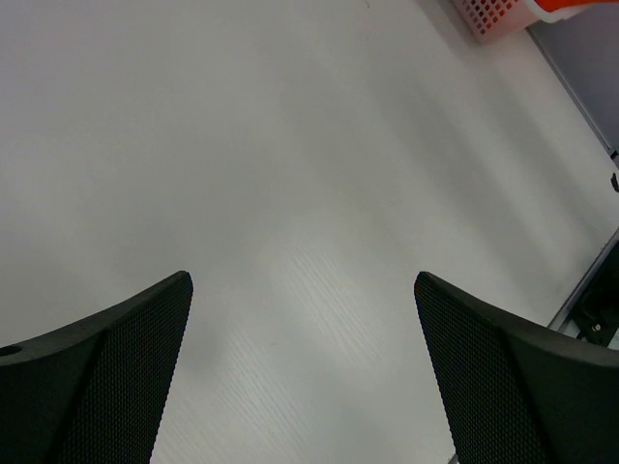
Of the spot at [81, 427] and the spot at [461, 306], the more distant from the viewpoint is the spot at [461, 306].
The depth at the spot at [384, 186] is 45.5 centimeters.
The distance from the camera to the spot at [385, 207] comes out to 44.8 centimeters.
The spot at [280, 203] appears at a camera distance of 39.9 centimeters.
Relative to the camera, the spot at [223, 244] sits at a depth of 36.7 centimeters.
